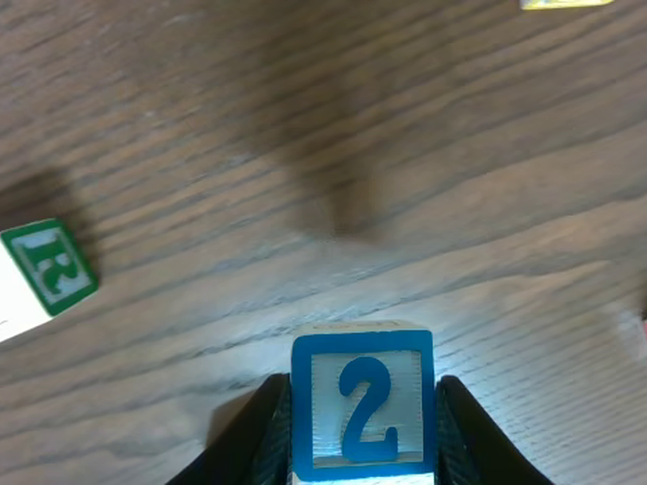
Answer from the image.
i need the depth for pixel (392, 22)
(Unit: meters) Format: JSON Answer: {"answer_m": 0.143}
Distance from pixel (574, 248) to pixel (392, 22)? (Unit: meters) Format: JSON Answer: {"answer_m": 0.105}
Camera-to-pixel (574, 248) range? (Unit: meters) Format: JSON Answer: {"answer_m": 0.156}
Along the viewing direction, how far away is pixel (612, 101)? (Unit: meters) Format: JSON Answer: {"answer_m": 0.145}
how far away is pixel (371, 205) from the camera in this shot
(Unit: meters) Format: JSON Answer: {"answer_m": 0.157}
